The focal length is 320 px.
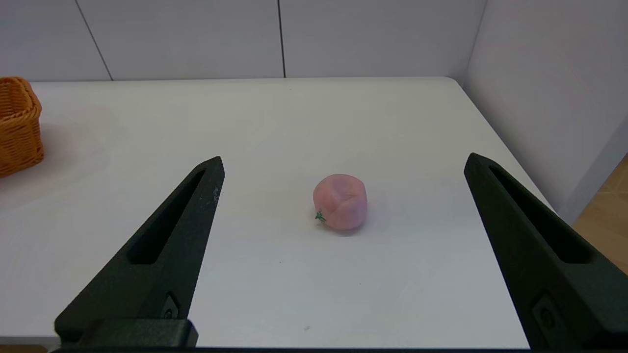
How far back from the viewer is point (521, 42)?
1.677 ft

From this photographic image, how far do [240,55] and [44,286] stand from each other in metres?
0.56

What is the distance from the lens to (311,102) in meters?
0.63

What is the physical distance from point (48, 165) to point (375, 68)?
0.67 metres

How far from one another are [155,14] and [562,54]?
2.386 feet

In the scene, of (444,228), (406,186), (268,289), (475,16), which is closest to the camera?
(268,289)

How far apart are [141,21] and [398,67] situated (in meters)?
0.57

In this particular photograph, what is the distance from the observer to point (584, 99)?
0.40 m

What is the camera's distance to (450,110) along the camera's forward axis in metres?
0.61

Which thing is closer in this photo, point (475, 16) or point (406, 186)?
point (406, 186)

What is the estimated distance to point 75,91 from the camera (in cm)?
71.7

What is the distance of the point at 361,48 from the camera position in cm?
66.8

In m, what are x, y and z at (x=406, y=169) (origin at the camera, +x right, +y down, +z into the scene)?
(0.185, -0.027, 0.478)

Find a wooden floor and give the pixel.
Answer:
(606,201)

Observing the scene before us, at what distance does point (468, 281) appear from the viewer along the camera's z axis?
0.34 m

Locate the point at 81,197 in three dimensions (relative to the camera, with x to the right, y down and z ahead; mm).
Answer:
(-303, 15, 455)

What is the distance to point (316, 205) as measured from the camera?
39.5 centimetres

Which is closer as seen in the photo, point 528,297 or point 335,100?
point 528,297
